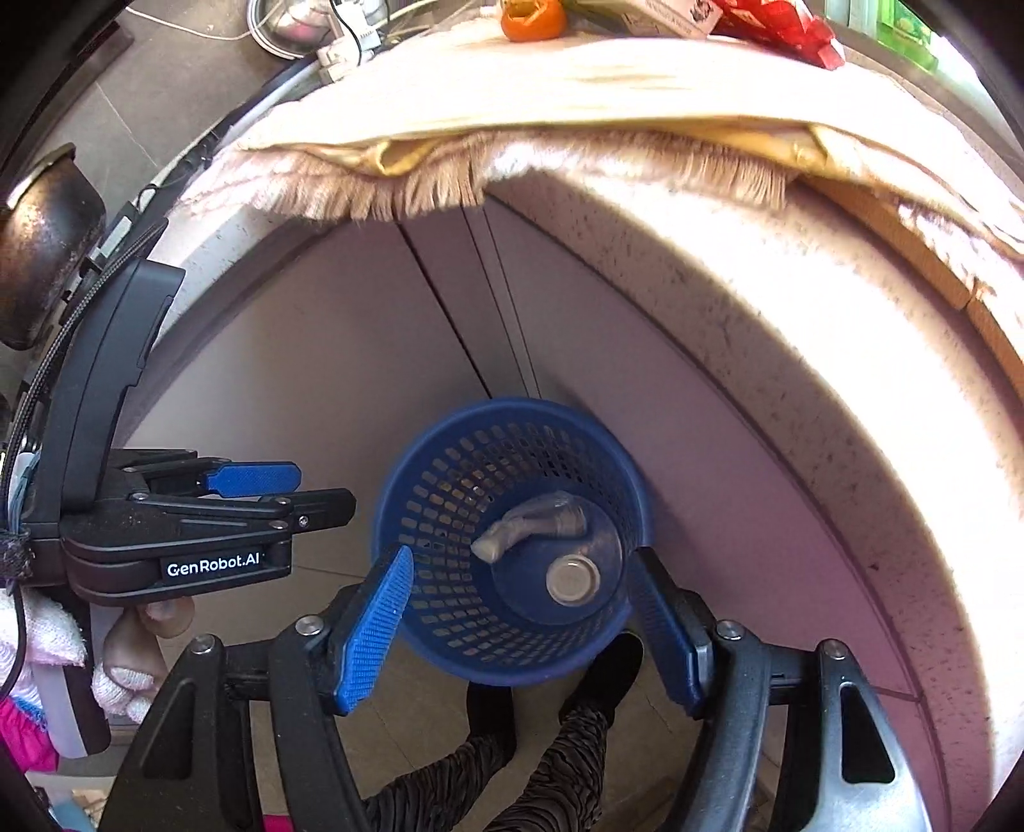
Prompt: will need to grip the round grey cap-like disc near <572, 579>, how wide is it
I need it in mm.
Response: The round grey cap-like disc near <572, 579>: about 70 mm.

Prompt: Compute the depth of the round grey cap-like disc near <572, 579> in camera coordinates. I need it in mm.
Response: About 488 mm from the camera.

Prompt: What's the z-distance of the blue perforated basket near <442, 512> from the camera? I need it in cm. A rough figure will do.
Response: Looks like 45 cm.

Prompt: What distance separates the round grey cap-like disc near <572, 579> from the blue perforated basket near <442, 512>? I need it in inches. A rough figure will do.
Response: Around 7 in, point to point.

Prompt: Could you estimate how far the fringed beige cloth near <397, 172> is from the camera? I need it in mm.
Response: The depth is 138 mm.

